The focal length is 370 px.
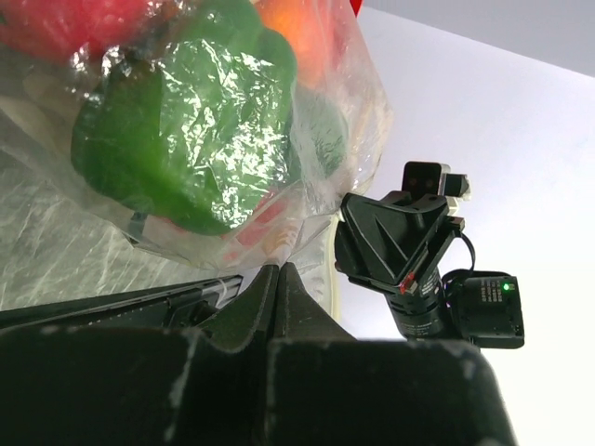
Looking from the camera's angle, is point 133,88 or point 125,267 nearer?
point 133,88

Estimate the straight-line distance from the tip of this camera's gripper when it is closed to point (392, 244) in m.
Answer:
0.161

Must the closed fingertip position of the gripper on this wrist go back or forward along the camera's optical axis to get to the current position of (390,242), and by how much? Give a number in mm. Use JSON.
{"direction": "forward", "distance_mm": 138}

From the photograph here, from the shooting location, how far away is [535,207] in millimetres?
801

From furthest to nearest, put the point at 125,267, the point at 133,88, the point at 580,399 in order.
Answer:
the point at 580,399
the point at 125,267
the point at 133,88

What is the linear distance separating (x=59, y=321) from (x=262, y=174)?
0.222 meters

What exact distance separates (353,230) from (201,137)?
17.4 cm

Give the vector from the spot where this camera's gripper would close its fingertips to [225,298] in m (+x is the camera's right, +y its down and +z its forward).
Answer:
(-0.136, 0.130, 0.581)

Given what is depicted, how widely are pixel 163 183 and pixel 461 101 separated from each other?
0.883 metres

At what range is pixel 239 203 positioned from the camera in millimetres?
127

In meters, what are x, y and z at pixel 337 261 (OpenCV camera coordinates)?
(0.036, 0.031, 0.316)

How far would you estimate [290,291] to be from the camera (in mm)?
106

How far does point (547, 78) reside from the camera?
2.684ft

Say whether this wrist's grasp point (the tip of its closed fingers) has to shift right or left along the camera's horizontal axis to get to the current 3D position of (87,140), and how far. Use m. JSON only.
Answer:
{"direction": "left", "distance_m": 0.052}

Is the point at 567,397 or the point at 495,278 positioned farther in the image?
the point at 567,397

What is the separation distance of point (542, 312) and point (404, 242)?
2.242 ft

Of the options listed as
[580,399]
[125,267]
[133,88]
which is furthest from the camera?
[580,399]

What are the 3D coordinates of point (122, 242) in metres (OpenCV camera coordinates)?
(-0.146, 0.015, 0.304)

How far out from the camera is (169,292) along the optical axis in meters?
0.444

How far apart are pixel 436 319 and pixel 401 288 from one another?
0.094 meters

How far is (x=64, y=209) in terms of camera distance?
0.746ft

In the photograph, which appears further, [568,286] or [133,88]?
[568,286]

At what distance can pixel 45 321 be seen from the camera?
248 mm

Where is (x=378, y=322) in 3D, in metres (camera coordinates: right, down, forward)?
(0.187, 0.221, 0.822)

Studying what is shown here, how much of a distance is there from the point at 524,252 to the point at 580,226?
0.132 meters

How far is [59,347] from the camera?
3.2 cm

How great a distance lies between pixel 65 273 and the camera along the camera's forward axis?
0.250m
